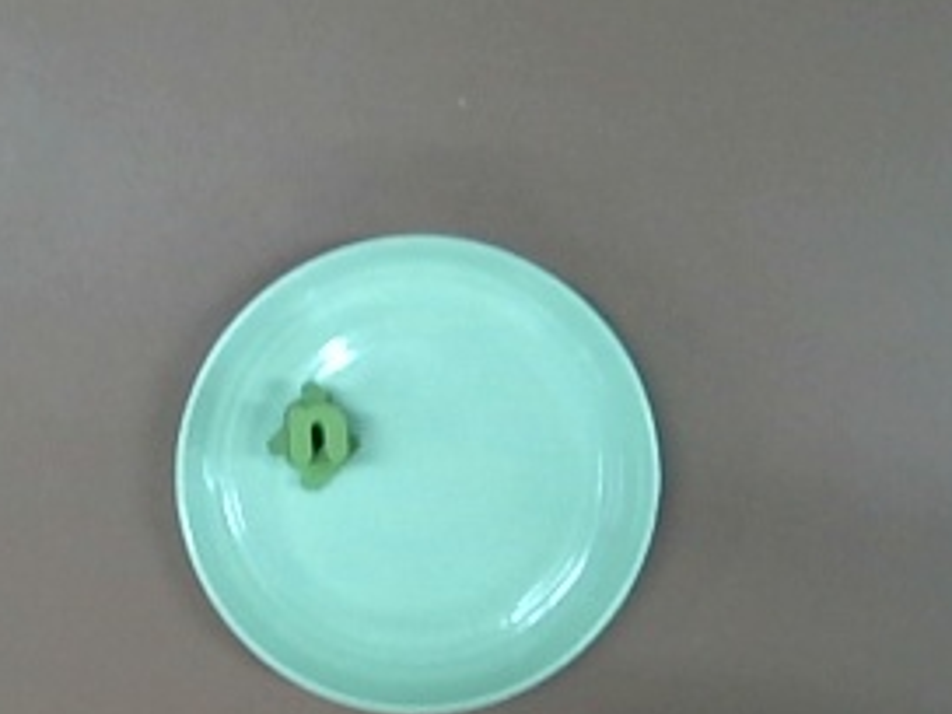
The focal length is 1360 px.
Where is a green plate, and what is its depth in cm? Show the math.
Pixel: (421, 582)
Opposite edges: (176, 474), (659, 474)
Size in the image = 659 - 176 = 483 px
Actual size ≈ 20.0 cm
Distance from the camera = focal length * actual size / size in the image = 1360 * 20.0 / 483 = 56.3 cm
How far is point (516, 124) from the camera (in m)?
0.57
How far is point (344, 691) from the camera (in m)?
0.58
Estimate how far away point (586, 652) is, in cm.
59.4
